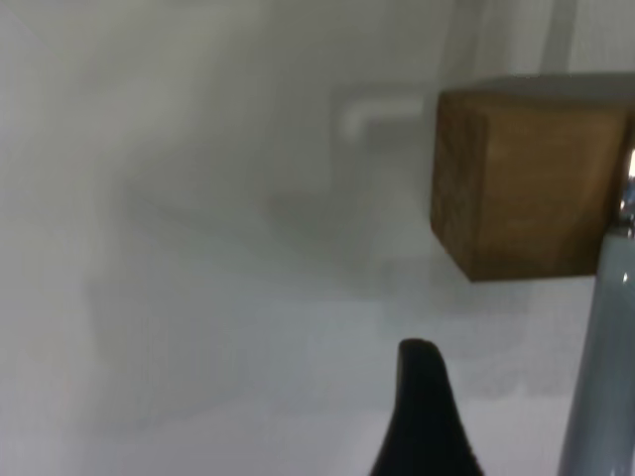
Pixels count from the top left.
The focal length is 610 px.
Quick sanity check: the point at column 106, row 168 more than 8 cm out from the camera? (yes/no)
yes
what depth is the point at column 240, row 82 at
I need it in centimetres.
13.8 cm
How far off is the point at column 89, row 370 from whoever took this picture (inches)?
6.3 in
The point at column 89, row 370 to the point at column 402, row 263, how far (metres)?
0.086 m
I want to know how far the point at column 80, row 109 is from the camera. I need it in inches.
5.4 in
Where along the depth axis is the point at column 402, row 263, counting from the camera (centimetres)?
15.8 cm
